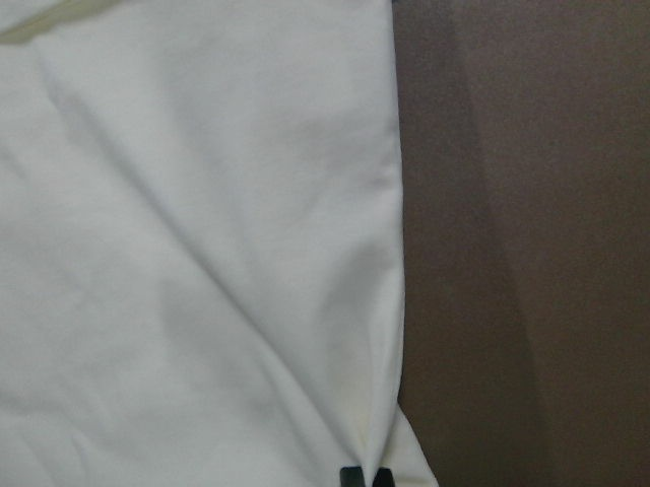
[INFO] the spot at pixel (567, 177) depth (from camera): 161 mm.
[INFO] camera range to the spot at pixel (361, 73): 175 mm.
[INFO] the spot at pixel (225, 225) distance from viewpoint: 188 mm.
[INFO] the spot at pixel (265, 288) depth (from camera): 182 mm.
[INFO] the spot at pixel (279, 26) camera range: 178 mm.
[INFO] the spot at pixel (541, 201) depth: 163 mm.
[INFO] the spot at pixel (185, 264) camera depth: 194 mm.
